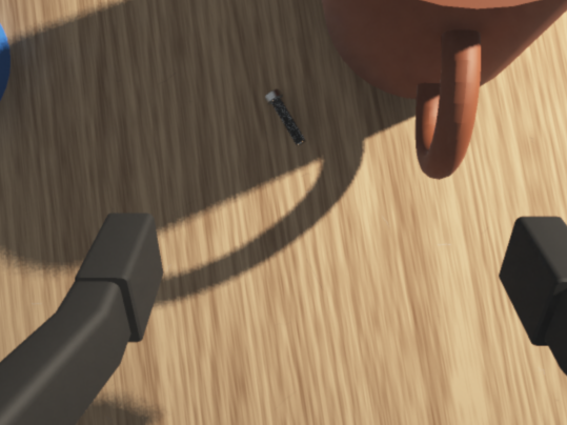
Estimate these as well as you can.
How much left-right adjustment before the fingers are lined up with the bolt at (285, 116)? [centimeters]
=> left: 1.3
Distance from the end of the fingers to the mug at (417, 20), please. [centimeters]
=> 6.2
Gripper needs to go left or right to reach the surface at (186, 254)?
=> left
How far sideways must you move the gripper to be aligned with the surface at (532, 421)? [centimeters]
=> right: 8.6
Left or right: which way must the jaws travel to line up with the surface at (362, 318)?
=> right
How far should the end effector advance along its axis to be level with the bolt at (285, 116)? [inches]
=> 4.0
